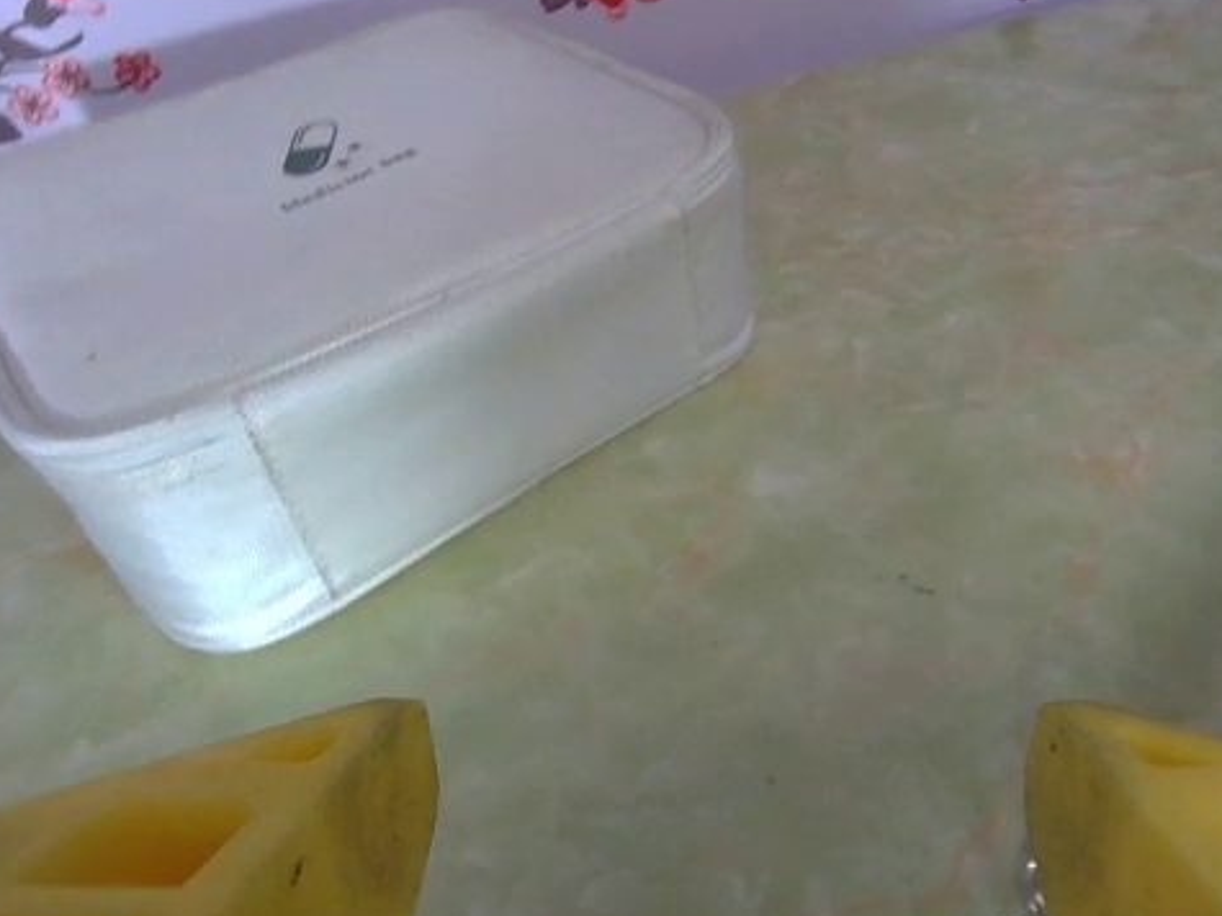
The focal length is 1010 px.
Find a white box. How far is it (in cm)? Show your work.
Pixel: (291, 315)
Edge pixels: (9, 439), (739, 196)
Apparent span = √((739 − 9)² + (439 − 196)²) = 769 px
Physical span ≈ 23.5 cm
Distance from the camera = focal length × physical span ÷ apparent span = 1010 × 23.5 ÷ 769 = 30.9 cm
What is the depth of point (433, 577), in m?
0.337
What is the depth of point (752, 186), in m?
0.521
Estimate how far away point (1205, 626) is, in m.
0.298
